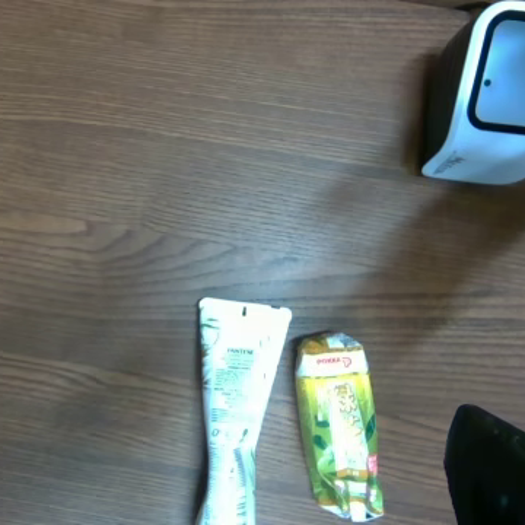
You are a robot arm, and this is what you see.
the white tube lateral offset from jaws:
right: 4.2 centimetres
forward distance from the jaw tips along the gripper's pointing direction to the green packet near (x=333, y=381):
22.0 centimetres
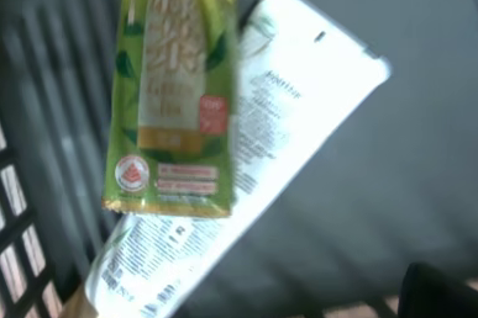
the packet near (x=173, y=106) lateral offset from jaws:
left: 0.3 centimetres
forward distance from the jaw tips along the gripper's pointing direction to the packet near (x=173, y=106):
8.3 centimetres
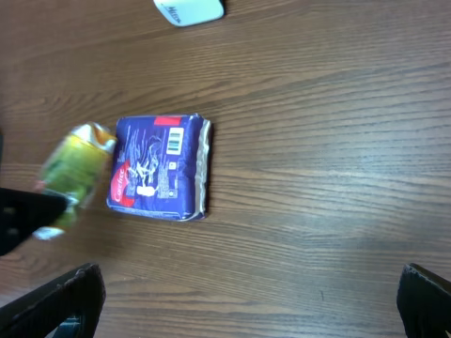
the purple packet lateral offset from jaws:
left: 10.8 centimetres
forward distance from the jaw tips along the gripper's pointing direction to the purple packet:
28.0 centimetres
